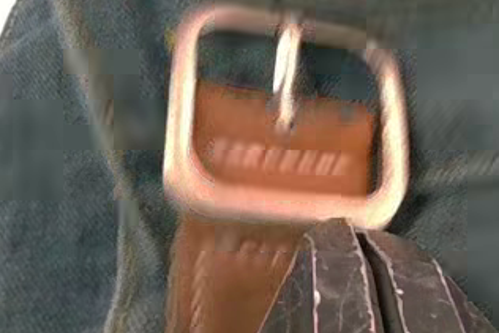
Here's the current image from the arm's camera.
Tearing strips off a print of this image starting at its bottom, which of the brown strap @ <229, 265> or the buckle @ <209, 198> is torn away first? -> the brown strap
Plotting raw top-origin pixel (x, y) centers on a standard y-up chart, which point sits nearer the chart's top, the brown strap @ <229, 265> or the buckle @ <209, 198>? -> the brown strap
